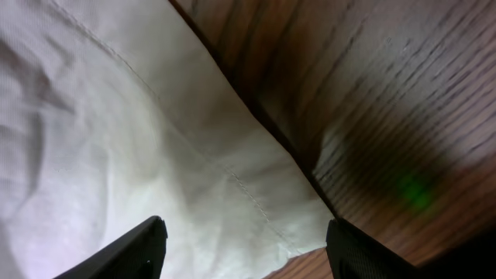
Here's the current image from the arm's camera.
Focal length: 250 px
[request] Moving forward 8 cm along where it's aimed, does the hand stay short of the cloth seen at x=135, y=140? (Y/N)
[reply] N
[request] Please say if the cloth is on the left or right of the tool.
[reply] left
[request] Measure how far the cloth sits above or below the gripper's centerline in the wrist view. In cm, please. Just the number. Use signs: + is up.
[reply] +2.3
